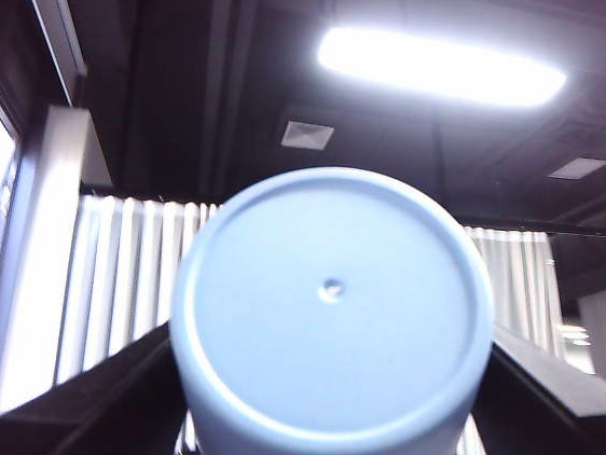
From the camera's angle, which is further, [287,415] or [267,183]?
[267,183]

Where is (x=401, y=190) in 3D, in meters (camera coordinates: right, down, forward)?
(0.021, -0.008, 0.104)

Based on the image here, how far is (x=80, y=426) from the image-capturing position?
83 millimetres

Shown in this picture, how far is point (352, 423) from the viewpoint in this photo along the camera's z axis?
0.079m

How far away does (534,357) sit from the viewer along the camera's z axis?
0.096 metres

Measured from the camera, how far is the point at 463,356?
0.085m

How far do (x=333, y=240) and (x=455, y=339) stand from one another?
30 mm

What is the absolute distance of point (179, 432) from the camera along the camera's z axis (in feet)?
0.397

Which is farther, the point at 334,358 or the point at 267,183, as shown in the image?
the point at 267,183

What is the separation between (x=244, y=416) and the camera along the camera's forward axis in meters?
0.079

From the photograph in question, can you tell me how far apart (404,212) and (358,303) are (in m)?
0.024

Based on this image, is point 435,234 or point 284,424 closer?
point 284,424

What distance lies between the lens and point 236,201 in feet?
0.342

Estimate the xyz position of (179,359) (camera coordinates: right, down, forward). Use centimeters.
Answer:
(-2.1, 2.3, 8.6)

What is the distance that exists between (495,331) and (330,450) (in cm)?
5.2

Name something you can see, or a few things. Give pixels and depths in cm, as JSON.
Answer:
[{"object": "light blue cup", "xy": [330, 306], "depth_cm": 9.1}]

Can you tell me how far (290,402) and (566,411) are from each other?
0.047 metres

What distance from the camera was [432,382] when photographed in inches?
3.24
